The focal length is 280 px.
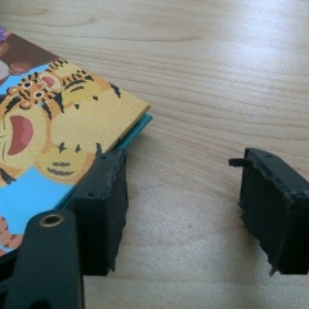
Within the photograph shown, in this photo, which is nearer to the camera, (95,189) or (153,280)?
(95,189)

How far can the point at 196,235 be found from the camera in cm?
10.3

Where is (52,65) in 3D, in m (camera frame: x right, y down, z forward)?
(-0.044, -0.039, 0.122)

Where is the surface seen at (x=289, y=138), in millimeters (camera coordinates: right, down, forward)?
(60, -7, 123)

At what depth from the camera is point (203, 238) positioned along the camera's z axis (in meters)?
0.10

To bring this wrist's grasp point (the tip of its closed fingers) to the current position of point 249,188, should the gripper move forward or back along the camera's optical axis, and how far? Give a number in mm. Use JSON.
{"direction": "back", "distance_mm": 25}

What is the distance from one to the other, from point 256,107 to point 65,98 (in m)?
0.09

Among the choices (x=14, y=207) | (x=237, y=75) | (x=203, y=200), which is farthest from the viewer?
(x=237, y=75)

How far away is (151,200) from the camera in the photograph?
111 millimetres

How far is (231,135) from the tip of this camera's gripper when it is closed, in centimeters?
3.0

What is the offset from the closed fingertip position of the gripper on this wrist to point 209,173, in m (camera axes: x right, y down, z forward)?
(0.011, 0.001, 0.004)

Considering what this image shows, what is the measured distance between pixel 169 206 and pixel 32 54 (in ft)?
0.30

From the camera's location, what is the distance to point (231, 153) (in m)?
0.12

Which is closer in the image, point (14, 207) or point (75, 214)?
point (75, 214)

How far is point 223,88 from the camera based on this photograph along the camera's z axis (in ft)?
0.46

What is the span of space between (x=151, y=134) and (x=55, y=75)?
48 millimetres

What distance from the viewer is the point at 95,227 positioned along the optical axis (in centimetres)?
6.7

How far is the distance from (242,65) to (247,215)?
0.09 metres

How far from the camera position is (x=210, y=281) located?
9.4cm

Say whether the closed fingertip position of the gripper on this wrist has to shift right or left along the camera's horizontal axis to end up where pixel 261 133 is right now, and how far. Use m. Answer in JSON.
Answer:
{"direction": "right", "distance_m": 0.037}

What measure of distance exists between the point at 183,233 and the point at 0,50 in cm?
11.4

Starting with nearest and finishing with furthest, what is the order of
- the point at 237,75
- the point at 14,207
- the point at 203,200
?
the point at 14,207 < the point at 203,200 < the point at 237,75

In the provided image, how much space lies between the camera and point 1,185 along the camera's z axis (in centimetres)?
9.2

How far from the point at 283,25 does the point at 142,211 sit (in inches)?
5.58

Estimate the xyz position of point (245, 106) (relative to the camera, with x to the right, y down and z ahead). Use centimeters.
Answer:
(4.4, -2.3, 13.4)

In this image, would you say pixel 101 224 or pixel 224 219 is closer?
pixel 101 224

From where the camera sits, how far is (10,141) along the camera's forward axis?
0.332 ft
